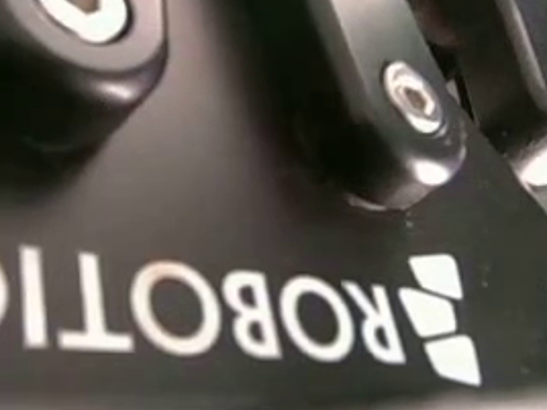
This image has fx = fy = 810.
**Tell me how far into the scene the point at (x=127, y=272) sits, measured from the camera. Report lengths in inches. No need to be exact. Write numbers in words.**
three inches

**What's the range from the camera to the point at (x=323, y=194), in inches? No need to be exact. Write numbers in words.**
four inches

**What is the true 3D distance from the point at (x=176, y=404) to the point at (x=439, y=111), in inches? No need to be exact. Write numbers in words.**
two inches

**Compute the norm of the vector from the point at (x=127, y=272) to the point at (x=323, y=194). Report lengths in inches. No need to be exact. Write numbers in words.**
one inch

